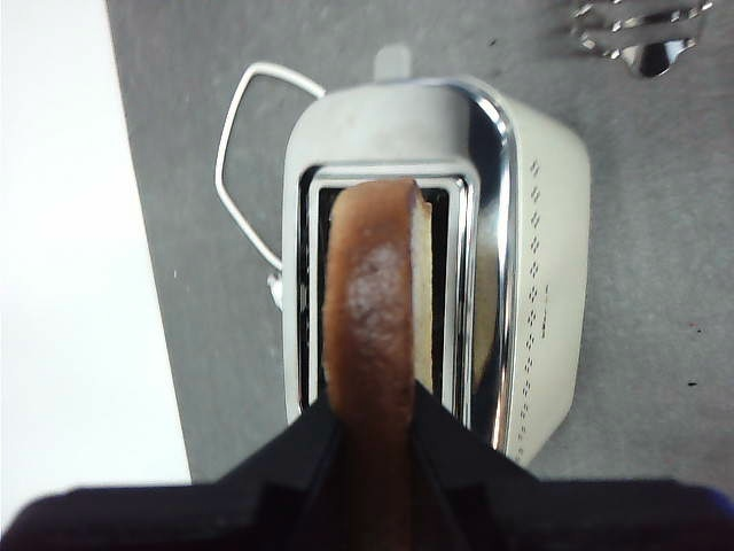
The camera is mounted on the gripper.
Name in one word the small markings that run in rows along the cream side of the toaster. Holes
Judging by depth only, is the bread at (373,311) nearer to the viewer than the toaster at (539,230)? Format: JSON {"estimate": true}
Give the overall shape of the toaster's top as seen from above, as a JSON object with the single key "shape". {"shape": "rounded rectangle"}
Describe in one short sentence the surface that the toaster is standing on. The toaster stands on a flat, grey surface.
